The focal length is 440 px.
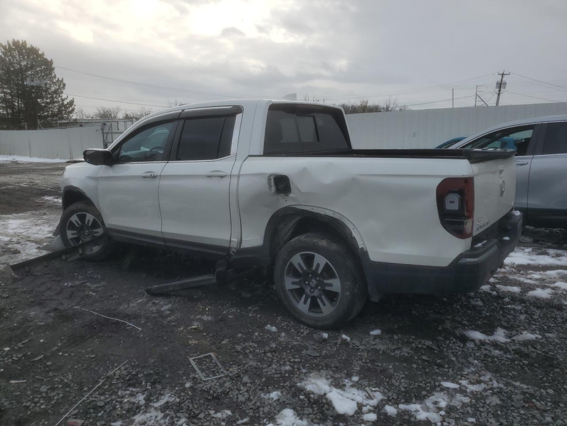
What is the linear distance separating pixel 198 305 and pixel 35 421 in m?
1.84

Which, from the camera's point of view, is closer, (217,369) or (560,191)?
(217,369)

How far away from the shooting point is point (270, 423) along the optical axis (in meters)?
2.52

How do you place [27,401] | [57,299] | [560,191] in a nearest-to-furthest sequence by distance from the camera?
[27,401], [57,299], [560,191]

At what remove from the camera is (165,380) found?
2973 millimetres

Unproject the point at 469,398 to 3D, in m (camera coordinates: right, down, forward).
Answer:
(1.14, 1.14, 2.72)

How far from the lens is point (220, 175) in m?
3.96

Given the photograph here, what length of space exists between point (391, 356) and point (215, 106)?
2732 mm

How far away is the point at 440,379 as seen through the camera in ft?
9.63

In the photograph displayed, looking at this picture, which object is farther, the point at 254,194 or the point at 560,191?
the point at 560,191

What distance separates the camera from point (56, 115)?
4781 cm

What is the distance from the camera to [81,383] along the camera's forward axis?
2953mm

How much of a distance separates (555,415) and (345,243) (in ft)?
5.62

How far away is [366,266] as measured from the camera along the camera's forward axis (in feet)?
10.7

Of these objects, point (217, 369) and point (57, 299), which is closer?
point (217, 369)

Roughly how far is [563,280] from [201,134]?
162 inches

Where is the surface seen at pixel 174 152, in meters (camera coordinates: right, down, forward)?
(-1.11, -0.61, 4.48)

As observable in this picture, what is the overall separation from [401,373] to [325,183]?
1.44m

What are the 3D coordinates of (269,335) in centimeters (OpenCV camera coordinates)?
(-12, 99, 361)

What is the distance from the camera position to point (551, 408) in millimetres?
2604

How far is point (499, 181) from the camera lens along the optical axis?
3467 mm

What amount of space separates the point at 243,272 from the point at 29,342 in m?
1.86

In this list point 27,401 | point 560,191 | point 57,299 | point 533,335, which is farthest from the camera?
point 560,191
